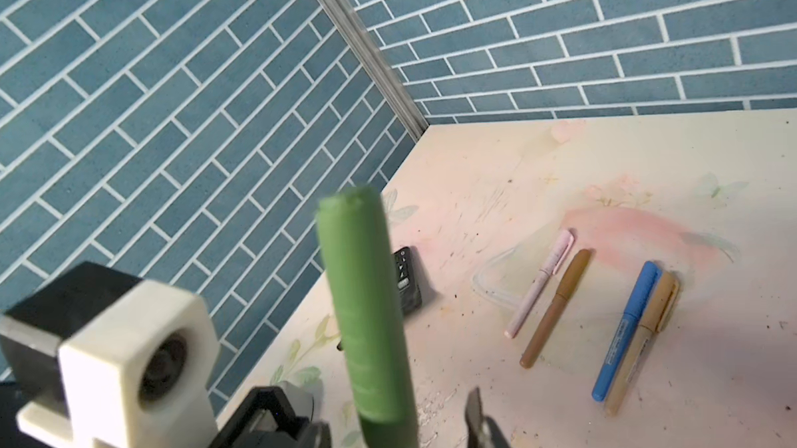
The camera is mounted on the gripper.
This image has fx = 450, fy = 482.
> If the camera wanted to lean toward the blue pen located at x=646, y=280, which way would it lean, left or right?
right
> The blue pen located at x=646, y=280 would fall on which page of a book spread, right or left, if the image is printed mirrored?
left
